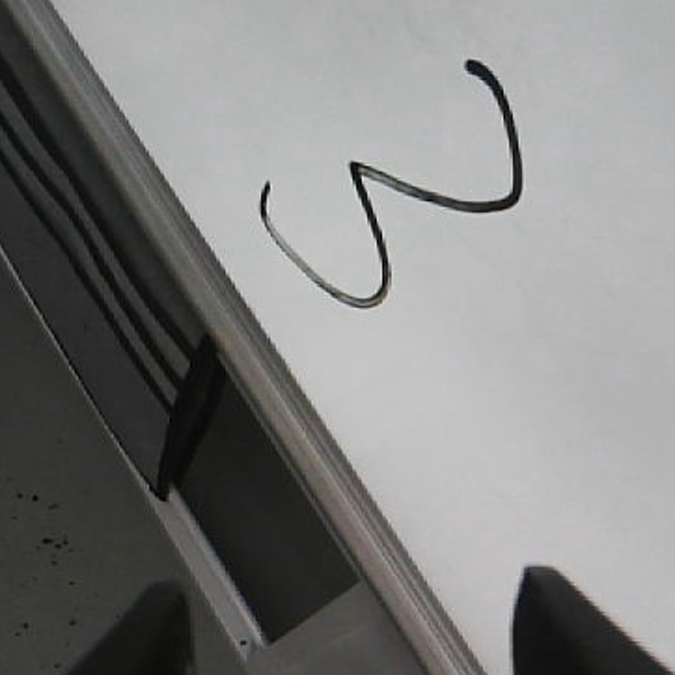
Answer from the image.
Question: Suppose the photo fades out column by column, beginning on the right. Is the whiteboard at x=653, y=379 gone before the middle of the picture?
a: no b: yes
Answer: b

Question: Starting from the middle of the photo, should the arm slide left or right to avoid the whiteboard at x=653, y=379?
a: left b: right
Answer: a

